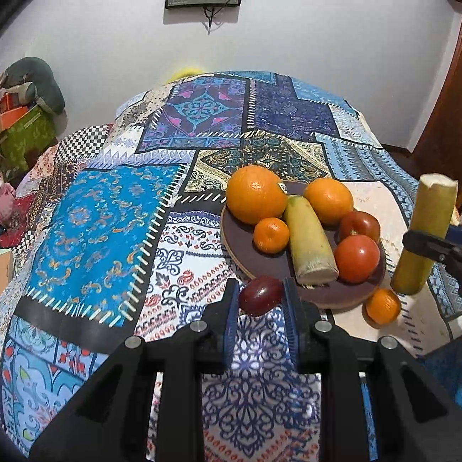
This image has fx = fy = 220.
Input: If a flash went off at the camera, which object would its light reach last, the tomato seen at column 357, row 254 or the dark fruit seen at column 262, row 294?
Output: the tomato
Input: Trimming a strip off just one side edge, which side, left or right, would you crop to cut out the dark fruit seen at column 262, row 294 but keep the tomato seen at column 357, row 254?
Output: left
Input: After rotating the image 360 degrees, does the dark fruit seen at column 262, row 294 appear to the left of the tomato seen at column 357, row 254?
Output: yes
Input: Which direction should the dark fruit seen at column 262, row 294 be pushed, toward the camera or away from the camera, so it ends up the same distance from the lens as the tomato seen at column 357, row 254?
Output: away from the camera
